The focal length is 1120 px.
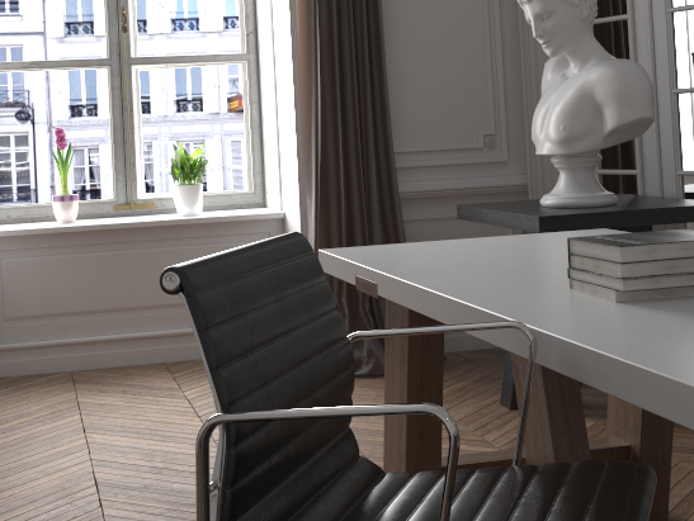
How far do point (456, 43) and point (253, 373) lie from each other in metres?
4.04

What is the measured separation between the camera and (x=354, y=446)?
197 cm

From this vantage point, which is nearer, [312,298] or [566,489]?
[566,489]

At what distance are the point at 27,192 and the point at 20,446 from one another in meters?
4.49

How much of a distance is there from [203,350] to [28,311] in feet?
13.1

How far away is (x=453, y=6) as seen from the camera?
5.36 m

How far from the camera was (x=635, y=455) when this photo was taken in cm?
312

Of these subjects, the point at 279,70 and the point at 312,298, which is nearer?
the point at 312,298

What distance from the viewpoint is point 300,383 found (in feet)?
5.66

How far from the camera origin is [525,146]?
17.8ft

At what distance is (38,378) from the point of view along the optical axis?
206 inches

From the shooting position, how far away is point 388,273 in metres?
2.68

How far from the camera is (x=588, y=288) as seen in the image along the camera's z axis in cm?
226

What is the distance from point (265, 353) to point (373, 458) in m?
2.27

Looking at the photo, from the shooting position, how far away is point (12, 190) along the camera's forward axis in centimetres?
822

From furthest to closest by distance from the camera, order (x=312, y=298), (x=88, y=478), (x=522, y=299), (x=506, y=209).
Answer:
1. (x=506, y=209)
2. (x=88, y=478)
3. (x=522, y=299)
4. (x=312, y=298)

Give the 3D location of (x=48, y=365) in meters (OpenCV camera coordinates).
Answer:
(-1.41, 0.50, 5.32)

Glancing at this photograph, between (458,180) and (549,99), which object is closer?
(549,99)

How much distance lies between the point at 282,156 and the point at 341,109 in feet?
1.60

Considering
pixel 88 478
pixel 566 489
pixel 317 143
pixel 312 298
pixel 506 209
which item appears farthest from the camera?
pixel 317 143

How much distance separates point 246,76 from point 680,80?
2297 millimetres

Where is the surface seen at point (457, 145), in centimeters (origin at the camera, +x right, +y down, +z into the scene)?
(53, -56, 543)

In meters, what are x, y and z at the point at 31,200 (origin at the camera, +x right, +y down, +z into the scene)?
(-2.37, -0.43, 8.28)
